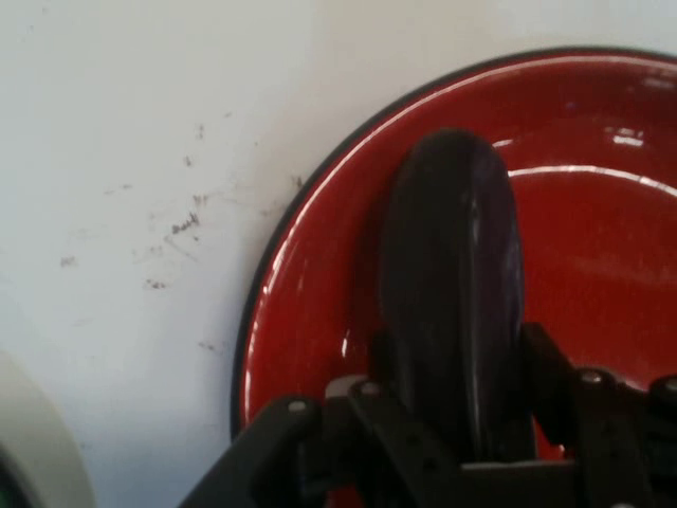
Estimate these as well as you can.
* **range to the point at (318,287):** 23 centimeters.
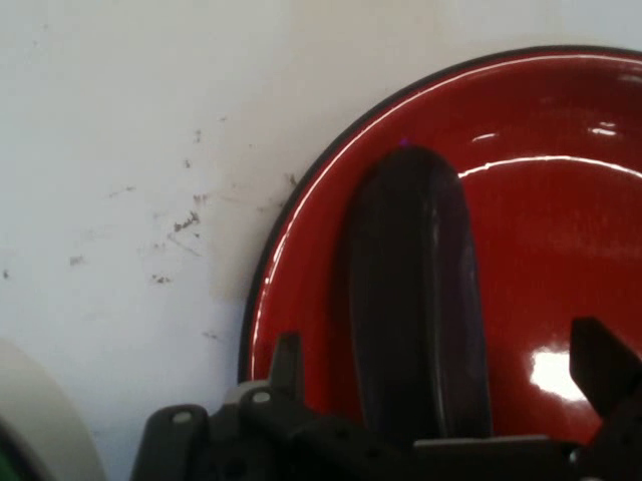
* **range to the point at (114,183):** 26 centimeters.
